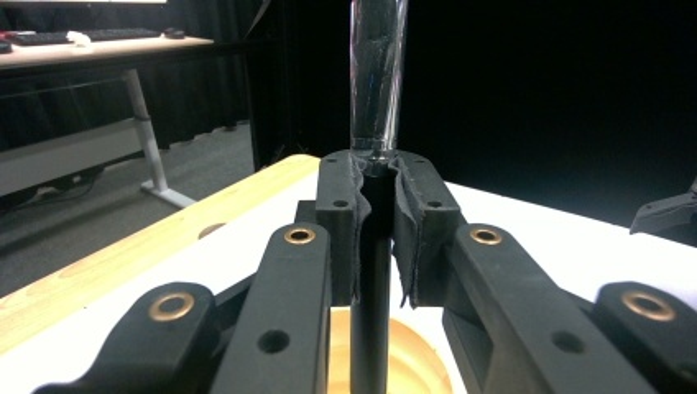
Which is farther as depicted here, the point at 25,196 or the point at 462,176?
the point at 25,196

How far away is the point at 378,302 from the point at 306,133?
3.762ft

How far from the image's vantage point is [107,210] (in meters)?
1.647

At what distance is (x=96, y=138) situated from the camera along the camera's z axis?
1511mm

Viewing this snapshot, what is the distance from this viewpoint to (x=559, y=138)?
611mm

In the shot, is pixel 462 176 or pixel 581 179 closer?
pixel 581 179

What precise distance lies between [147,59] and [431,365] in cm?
115.5

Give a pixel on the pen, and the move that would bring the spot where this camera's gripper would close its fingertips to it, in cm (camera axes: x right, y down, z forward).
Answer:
[378,84], offset (-0.2, -3.1, -2.0)

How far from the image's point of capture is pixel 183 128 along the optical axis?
7.358 ft

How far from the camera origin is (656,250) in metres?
0.390

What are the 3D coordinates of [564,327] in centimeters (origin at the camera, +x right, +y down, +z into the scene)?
(3.2, 1.9, 5.2)

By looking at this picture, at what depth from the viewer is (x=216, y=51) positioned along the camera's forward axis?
1.162 metres

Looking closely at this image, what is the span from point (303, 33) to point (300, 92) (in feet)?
0.590

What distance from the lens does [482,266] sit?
66 mm

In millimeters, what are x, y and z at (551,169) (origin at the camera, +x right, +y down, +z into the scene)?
(362, -49, 633)

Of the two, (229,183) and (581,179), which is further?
(229,183)

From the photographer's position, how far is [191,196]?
5.719 feet

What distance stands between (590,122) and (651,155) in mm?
96
